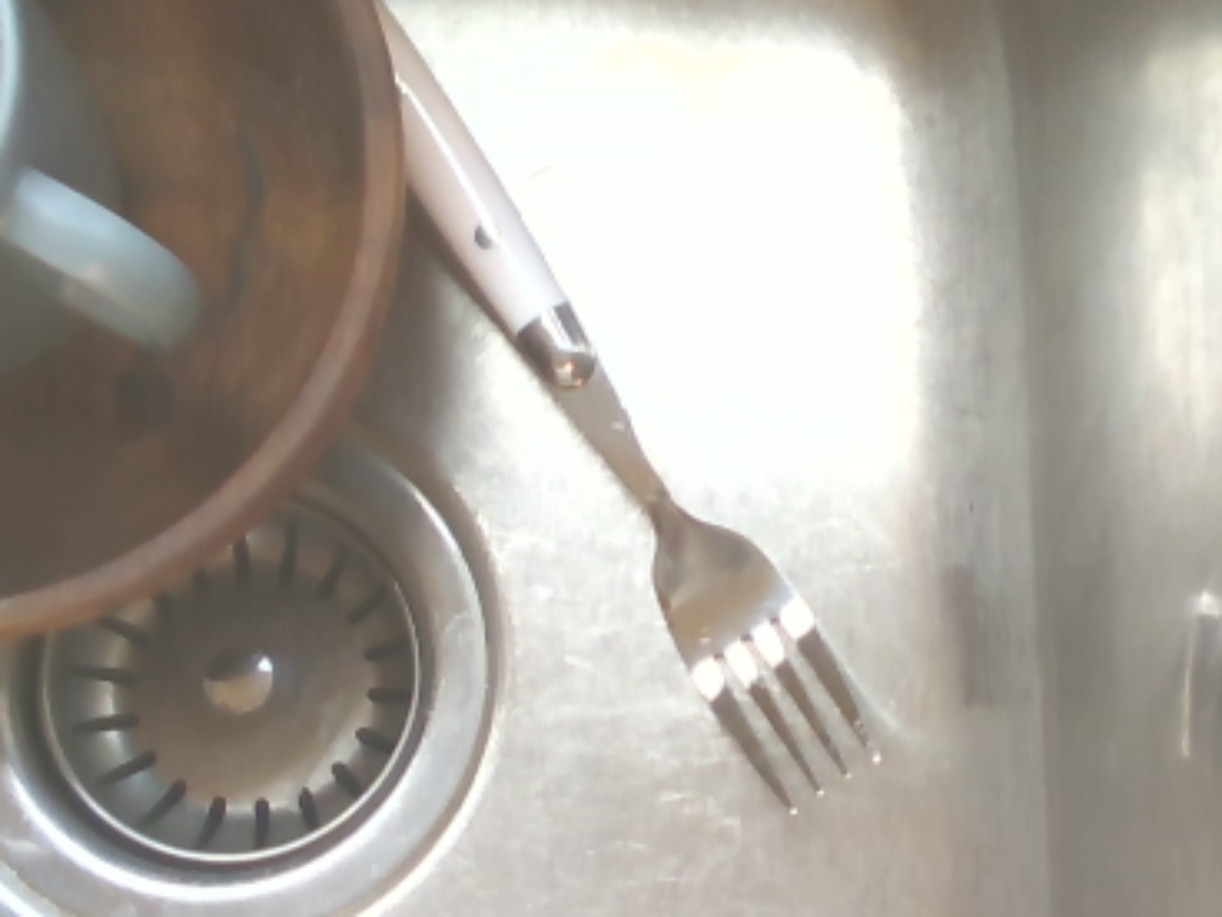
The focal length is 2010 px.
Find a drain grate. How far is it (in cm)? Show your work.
Position in the image: (230, 719)
Edge pixels: (78, 799), (414, 617)
Apparent size = √((414 − 78)² + (799 − 617)²) = 382 px
Actual size ≈ 8.0 cm
Distance = focal length × actual size ÷ apparent size = 2010 × 8.0 ÷ 382 = 42.1 cm
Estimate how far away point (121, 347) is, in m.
0.41
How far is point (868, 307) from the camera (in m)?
0.42
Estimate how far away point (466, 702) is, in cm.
41.6
